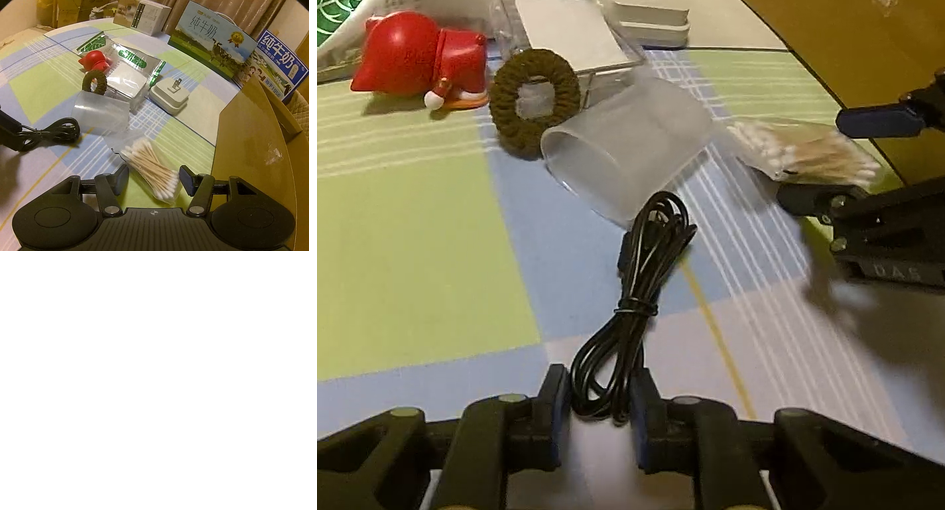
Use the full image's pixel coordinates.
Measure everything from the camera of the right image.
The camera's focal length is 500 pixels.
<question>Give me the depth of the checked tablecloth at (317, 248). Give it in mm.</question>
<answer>Approximately 177 millimetres.</answer>
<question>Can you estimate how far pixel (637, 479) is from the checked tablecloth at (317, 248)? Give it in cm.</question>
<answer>Approximately 15.7 centimetres.</answer>
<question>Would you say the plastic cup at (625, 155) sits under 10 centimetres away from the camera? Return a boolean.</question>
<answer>False</answer>
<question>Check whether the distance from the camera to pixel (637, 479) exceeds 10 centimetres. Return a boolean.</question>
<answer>True</answer>
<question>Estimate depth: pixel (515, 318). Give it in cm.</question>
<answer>Approximately 18.6 centimetres.</answer>
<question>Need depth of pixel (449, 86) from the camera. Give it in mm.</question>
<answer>Approximately 223 millimetres.</answer>
